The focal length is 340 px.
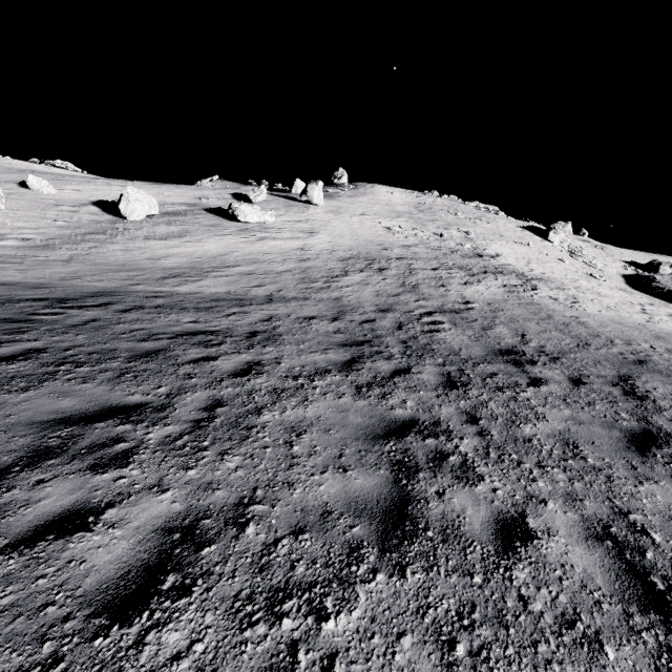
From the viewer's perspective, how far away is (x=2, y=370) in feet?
18.1

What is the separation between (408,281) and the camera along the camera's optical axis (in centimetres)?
1711

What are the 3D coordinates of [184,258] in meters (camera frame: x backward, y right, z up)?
(-17.88, -8.07, 4.11)

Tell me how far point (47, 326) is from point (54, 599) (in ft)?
25.1

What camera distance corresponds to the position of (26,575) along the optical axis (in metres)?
2.45

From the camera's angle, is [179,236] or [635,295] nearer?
[179,236]

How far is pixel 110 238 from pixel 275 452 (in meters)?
21.1

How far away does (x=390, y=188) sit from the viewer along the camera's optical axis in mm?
59375

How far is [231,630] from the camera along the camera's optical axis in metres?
2.26

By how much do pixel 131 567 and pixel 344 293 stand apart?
12.7m

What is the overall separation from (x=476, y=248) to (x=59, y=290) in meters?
33.0

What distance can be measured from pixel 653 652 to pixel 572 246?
5426cm

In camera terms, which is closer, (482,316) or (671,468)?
(671,468)

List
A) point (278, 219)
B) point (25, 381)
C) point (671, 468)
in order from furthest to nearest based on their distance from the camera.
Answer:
point (278, 219) → point (25, 381) → point (671, 468)

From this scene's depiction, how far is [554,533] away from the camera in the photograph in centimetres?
338

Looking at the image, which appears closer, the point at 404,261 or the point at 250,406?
the point at 250,406

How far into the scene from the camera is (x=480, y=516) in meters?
3.50

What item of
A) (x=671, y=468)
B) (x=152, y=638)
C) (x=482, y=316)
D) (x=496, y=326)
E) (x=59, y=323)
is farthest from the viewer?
(x=482, y=316)

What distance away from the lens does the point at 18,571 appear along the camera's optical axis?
8.13 ft

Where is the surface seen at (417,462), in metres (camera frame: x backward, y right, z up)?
(-4.28, 1.04, -1.61)

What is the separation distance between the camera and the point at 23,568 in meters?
2.50

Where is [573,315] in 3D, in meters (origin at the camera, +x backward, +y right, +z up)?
(-14.69, 10.40, 0.90)

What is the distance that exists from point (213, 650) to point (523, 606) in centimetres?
230
